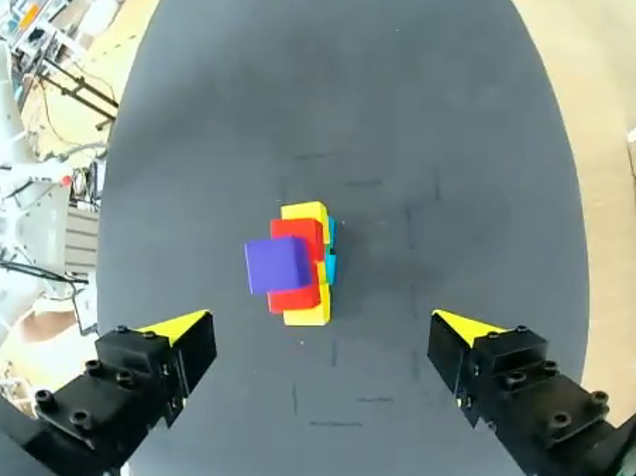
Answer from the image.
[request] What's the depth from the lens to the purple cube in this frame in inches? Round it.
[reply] 6 in
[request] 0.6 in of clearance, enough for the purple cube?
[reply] Nope
